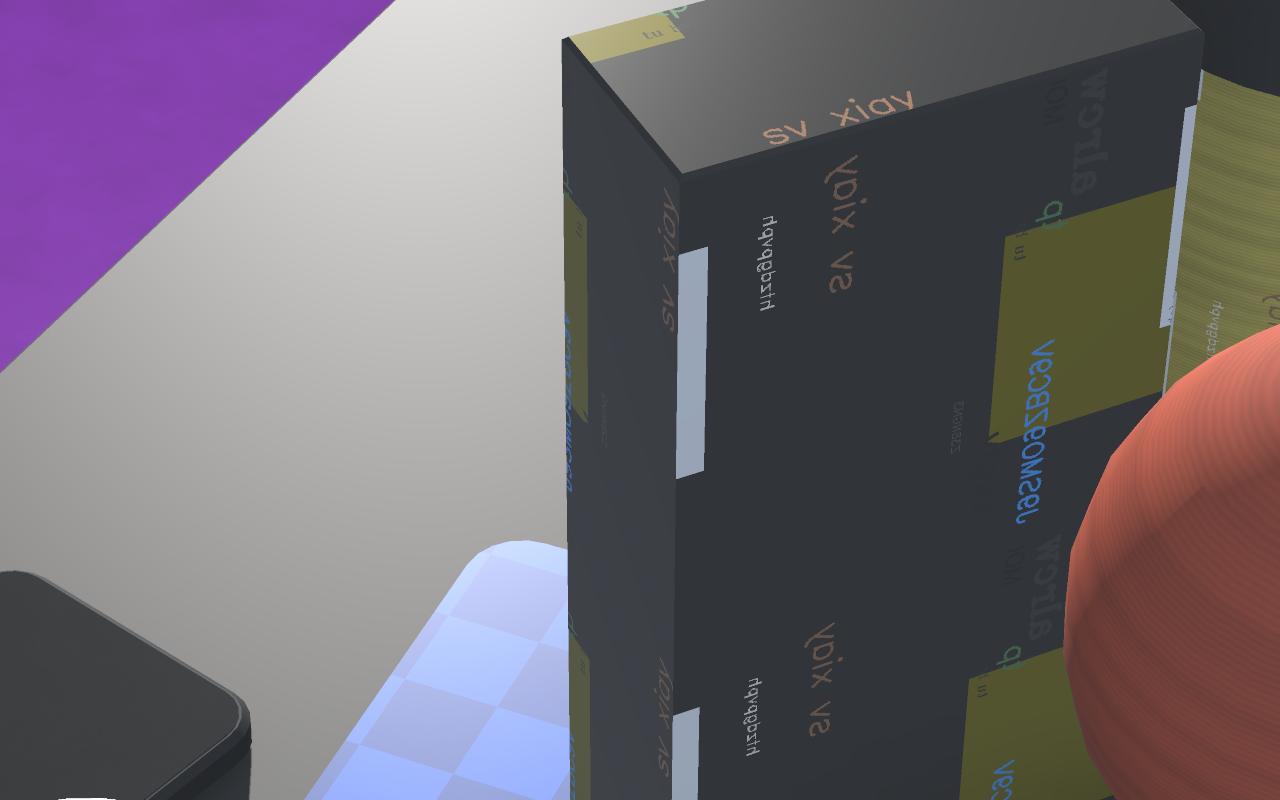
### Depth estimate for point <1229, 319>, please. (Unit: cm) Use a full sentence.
The camera sees point <1229, 319> at a depth of 64.5 centimeters.

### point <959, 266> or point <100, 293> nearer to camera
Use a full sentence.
Of point <959, 266> and point <100, 293>, the one in front from the camera's view is point <959, 266>.

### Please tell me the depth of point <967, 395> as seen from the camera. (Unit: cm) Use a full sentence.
From the viewpoint of this photo, point <967, 395> is 58.8 centimeters away.

